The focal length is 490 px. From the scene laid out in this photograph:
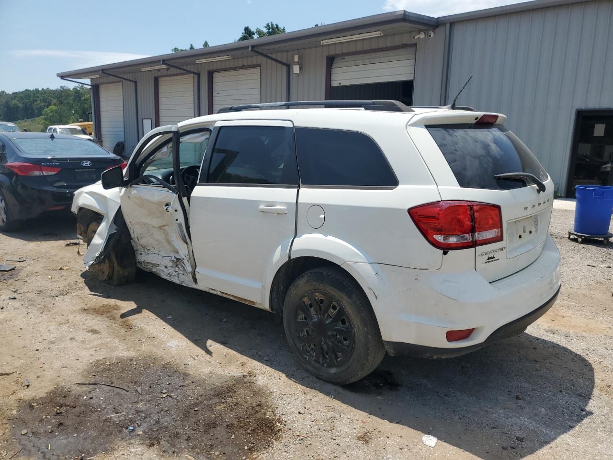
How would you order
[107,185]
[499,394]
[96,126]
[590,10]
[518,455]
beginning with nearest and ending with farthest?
[518,455], [499,394], [107,185], [590,10], [96,126]

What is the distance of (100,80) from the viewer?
2461 centimetres

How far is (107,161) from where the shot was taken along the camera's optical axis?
8234 millimetres

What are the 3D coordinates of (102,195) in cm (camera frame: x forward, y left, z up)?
(542, 228, 38)

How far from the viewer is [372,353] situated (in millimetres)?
3096

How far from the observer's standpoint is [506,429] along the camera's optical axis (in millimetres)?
2920

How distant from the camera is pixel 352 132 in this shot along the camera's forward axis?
128 inches

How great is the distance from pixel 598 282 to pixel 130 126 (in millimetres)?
21833

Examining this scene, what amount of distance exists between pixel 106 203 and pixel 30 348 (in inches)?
73.0

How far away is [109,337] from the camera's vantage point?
165 inches

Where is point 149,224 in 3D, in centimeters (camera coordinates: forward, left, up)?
(480, 155, 6)

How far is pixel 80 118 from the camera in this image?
7506 cm

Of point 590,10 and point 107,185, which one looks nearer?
point 107,185

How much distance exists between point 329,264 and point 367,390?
35.8 inches

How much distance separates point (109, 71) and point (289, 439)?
2296cm

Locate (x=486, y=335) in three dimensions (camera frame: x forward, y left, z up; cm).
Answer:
(288, -107, -63)

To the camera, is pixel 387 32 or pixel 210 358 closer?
pixel 210 358

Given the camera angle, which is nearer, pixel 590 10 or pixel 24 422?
pixel 24 422

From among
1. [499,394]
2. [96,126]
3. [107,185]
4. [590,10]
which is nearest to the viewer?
[499,394]

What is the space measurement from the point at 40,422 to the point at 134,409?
0.54 m

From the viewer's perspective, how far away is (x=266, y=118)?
384cm

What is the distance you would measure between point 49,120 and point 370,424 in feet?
287

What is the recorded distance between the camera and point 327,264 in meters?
3.38
